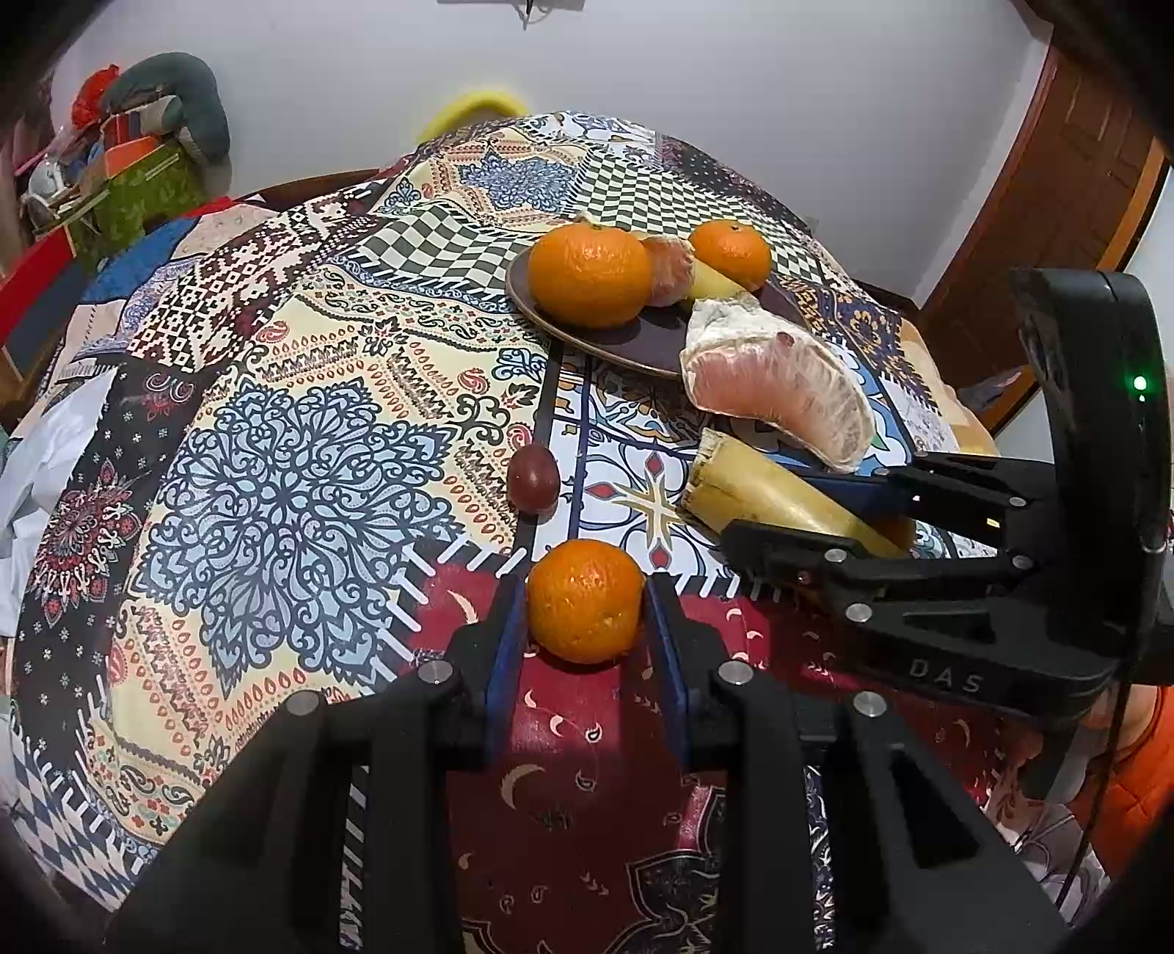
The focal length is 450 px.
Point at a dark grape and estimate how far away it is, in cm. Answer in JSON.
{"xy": [532, 475], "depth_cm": 15.5}
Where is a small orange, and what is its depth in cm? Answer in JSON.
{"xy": [585, 591], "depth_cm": 11.2}
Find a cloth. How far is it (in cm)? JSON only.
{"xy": [356, 369], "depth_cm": 18.6}
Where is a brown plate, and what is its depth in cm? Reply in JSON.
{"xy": [650, 343], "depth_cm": 23.9}
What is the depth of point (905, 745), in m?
0.050
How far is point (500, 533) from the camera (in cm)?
15.2
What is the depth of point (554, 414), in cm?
18.7
